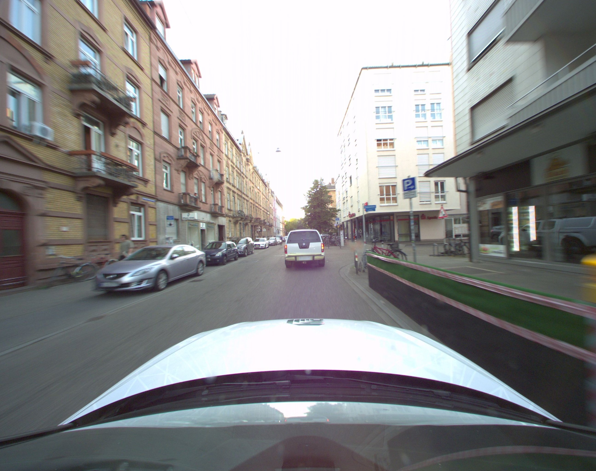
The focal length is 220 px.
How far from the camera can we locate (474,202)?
897 centimetres

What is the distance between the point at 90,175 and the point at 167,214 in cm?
572

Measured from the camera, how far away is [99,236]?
1052 centimetres

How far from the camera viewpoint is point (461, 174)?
28.8 feet

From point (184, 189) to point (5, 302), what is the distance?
44.9 ft

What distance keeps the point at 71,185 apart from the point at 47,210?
149 cm

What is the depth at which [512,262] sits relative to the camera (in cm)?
746

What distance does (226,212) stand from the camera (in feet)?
93.2

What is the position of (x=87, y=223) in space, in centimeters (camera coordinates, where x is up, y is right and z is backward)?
(45, -948, -983)

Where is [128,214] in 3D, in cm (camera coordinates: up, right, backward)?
(106, -944, -1212)

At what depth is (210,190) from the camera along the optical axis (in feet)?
77.0

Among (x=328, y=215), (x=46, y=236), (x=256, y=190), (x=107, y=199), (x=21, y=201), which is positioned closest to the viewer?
(x=21, y=201)

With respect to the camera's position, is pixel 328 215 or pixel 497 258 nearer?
pixel 497 258

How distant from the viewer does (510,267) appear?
7377mm

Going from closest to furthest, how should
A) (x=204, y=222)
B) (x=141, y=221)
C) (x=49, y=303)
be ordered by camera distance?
(x=49, y=303), (x=141, y=221), (x=204, y=222)

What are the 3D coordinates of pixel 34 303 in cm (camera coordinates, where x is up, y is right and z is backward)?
(-185, -727, -605)

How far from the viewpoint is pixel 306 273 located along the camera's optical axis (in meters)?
8.96

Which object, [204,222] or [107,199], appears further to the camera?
[204,222]

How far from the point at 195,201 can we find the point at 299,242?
13226 millimetres

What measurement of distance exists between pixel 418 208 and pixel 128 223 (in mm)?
23498

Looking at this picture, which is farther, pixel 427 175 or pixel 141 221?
pixel 141 221

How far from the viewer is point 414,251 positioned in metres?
15.4

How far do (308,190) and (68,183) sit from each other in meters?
37.5
